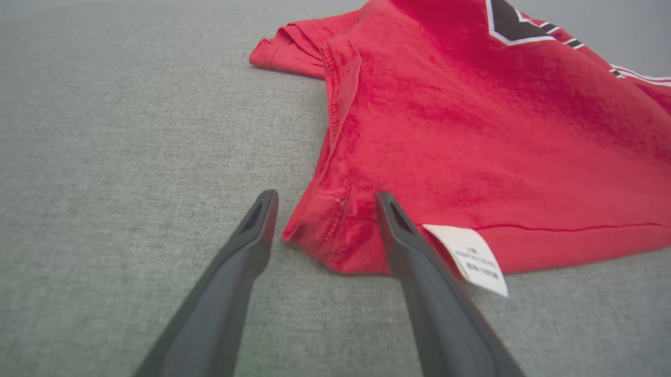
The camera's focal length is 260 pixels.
Pixel (209, 236) is it farther from camera than pixel (544, 188)?
Answer:
no
Pixel (464, 179) is it farther from camera than pixel (77, 301)?
Answer:
yes
Depth estimate for pixel (374, 180), please. Answer in cm.
Answer:
12.6 centimeters
Estimate how far from the lens pixel (565, 343) is. Answer in cm.
Answer:
9.7 centimeters
